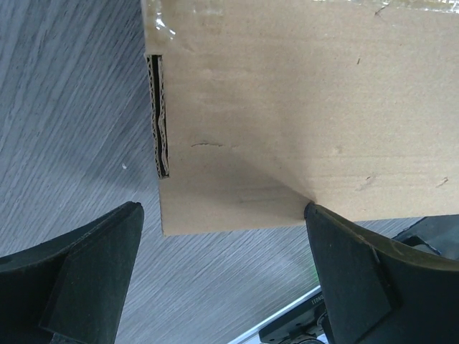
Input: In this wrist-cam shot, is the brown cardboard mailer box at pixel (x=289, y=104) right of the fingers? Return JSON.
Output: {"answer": true}
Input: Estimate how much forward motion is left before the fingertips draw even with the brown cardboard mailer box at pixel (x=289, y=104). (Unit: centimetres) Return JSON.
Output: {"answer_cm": 0.7}
